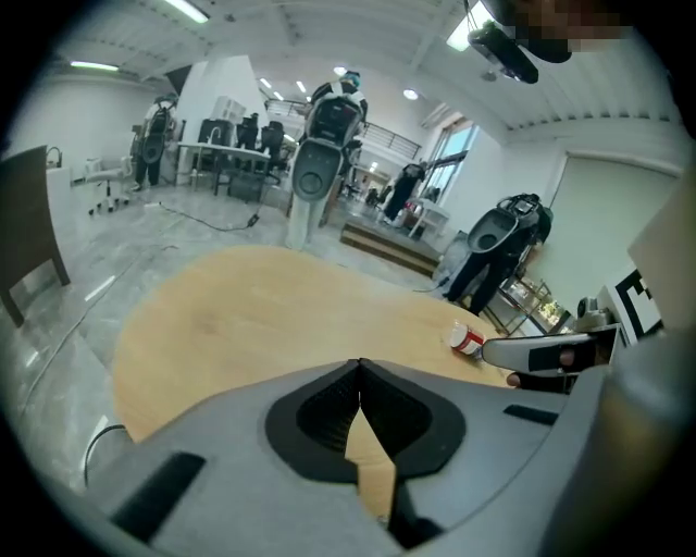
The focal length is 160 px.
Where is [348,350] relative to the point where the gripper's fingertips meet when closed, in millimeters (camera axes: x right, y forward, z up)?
(-16, 132, -58)

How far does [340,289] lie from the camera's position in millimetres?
369

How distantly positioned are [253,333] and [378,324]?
222 mm

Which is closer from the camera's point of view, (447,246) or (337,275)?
(337,275)

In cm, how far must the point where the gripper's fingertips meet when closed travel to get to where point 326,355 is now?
13.4

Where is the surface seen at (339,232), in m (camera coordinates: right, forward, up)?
(-0.211, 2.406, 0.696)

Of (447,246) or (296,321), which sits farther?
(447,246)

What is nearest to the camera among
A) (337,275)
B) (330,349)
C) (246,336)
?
(246,336)

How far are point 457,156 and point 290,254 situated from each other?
5.225 m

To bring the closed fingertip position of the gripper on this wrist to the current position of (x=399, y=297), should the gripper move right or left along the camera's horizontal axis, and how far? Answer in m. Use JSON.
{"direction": "right", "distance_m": 0.117}

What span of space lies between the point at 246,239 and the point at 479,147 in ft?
14.150

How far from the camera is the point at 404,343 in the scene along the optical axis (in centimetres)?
29.8

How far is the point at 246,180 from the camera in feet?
6.988

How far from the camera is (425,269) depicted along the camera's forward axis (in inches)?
88.77

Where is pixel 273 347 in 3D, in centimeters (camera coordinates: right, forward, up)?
(-10.8, 20.0, -9.3)

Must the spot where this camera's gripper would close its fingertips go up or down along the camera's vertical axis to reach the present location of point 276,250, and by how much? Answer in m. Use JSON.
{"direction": "up", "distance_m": 0.127}

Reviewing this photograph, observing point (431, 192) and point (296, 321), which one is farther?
point (431, 192)

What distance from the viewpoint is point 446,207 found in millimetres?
3190

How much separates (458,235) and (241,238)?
2427mm

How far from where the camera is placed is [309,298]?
307 mm

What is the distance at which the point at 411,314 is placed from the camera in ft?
1.278

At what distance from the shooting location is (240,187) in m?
2.146

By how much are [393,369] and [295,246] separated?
1.502 metres

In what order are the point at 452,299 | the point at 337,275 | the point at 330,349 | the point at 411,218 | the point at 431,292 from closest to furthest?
the point at 330,349 → the point at 337,275 → the point at 452,299 → the point at 431,292 → the point at 411,218

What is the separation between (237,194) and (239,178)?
0.838 feet

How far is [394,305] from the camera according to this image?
0.399 meters

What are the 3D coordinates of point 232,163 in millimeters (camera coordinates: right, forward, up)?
(-2089, 2101, 1977)
